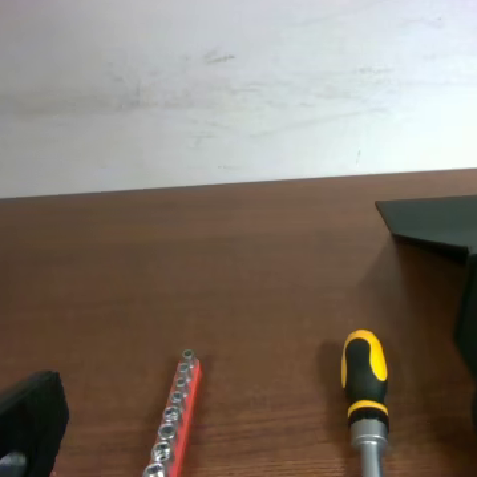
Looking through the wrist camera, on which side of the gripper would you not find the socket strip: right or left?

Right

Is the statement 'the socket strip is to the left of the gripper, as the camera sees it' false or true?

True

